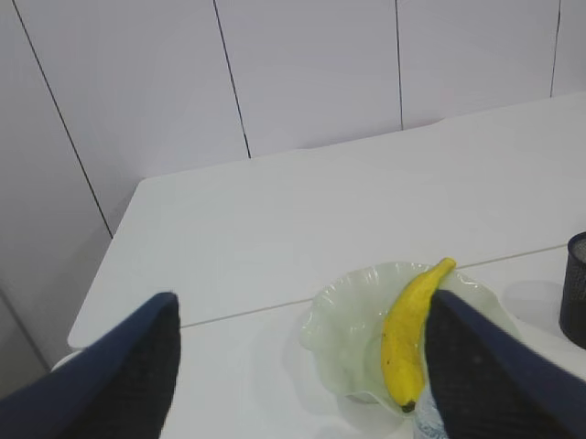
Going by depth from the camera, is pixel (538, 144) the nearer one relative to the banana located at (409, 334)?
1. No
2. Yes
1. No
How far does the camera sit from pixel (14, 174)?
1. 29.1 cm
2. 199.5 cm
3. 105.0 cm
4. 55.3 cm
3. 105.0 cm
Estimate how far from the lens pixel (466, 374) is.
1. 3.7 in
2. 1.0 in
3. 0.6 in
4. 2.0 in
1. 3.7 in
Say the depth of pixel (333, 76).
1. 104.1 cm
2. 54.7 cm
1. 104.1 cm
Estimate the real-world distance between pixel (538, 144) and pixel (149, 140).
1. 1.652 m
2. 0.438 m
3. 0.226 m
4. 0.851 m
4. 0.851 m
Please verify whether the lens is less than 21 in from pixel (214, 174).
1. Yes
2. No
2. No
